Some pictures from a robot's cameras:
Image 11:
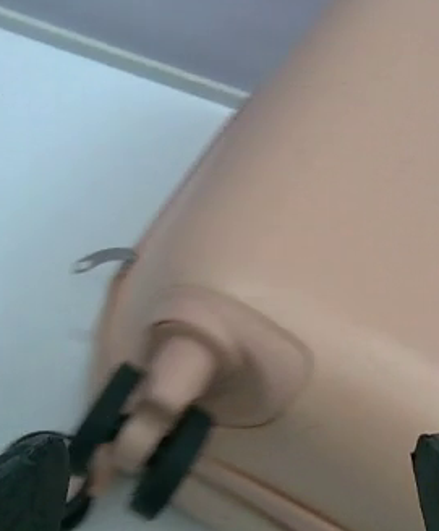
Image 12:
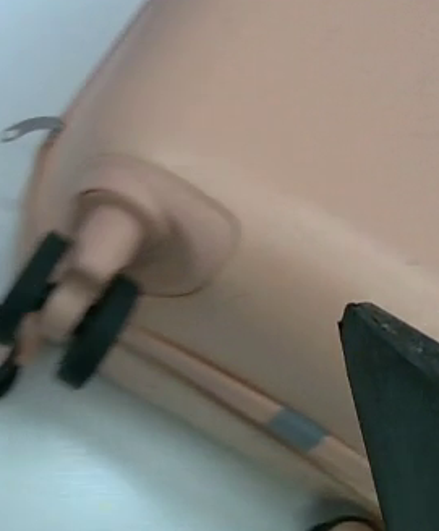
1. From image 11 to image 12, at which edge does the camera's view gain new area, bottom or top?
Bottom.
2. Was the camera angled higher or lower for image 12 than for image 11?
Lower.
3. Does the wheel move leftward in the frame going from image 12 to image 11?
No.
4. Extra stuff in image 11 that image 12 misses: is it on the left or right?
Left.
